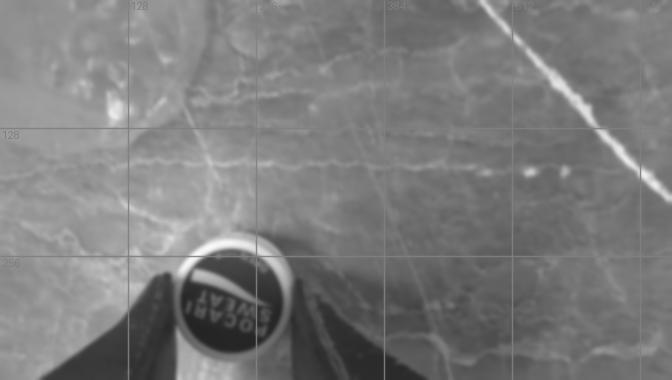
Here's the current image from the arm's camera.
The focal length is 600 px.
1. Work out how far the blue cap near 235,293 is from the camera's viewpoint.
Approximately 12.9 centimeters
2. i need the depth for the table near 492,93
Approximately 14.7 centimeters
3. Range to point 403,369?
Approximately 9.0 centimeters
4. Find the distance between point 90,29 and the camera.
Approximately 16.9 centimeters
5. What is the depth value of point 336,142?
Approximately 15.4 centimeters
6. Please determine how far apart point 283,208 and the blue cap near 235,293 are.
Approximately 3.3 centimeters
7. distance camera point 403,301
Approximately 14.8 centimeters
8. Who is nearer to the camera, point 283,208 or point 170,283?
Point 170,283
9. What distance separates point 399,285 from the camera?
Approximately 14.9 centimeters
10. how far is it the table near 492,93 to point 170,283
Approximately 8.6 centimeters
